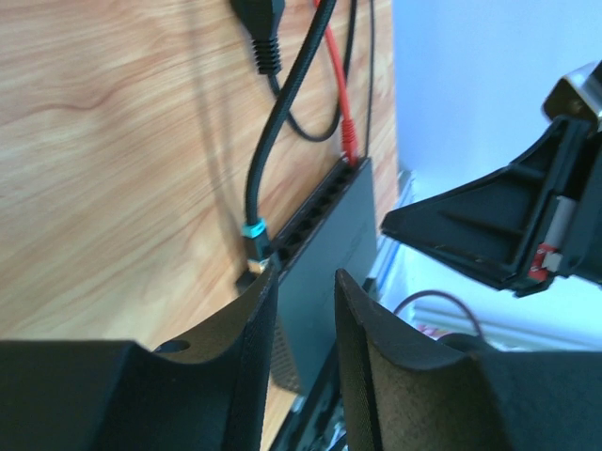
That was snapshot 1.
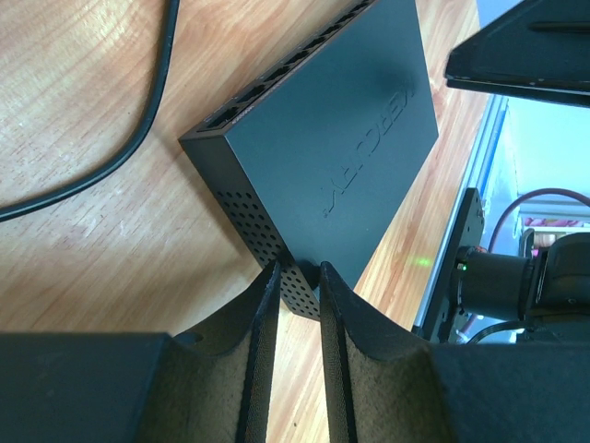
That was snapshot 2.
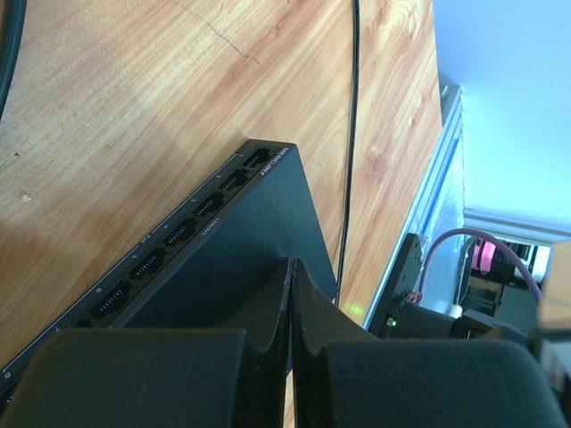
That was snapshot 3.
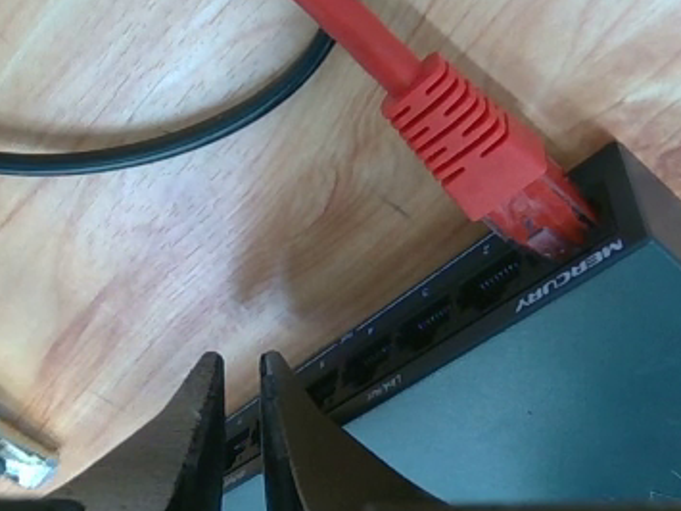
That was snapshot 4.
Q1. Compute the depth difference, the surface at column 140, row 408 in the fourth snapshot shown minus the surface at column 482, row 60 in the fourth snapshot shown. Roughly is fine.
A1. The gap is 6 centimetres.

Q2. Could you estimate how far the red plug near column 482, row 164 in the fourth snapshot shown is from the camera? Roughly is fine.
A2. 11 centimetres, roughly.

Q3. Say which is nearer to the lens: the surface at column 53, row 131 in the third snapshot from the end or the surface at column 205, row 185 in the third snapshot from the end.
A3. The surface at column 53, row 131 in the third snapshot from the end.

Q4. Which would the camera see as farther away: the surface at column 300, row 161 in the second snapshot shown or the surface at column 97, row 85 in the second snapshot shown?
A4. I'd go with the surface at column 300, row 161 in the second snapshot shown.

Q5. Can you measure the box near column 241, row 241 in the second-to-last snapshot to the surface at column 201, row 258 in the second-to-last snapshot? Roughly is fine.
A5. Around 2 centimetres.

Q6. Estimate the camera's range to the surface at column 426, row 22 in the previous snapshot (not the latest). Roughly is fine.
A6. Approximately 30 centimetres.

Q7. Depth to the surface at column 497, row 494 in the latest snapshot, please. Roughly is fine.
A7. About 14 centimetres from the camera.

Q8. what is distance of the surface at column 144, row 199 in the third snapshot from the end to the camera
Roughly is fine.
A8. Around 12 centimetres.

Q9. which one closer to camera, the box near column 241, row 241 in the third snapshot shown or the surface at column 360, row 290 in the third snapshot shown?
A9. It's the box near column 241, row 241 in the third snapshot shown.

